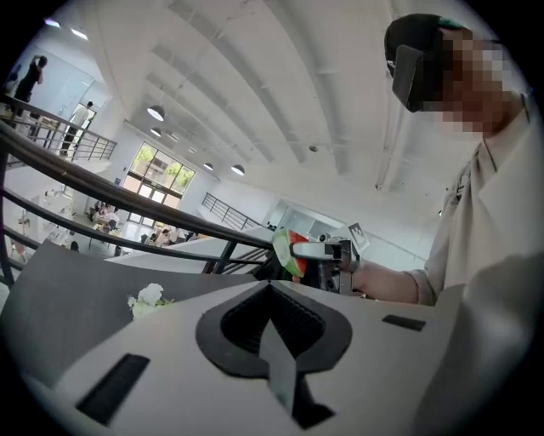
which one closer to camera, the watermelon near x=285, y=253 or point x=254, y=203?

watermelon near x=285, y=253

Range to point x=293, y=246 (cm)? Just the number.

19.5

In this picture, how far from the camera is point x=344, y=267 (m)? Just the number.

0.207

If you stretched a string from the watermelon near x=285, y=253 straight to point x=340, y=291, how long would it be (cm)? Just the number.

12.1

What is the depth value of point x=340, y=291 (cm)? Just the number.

19.1

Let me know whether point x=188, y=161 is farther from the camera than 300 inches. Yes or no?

no

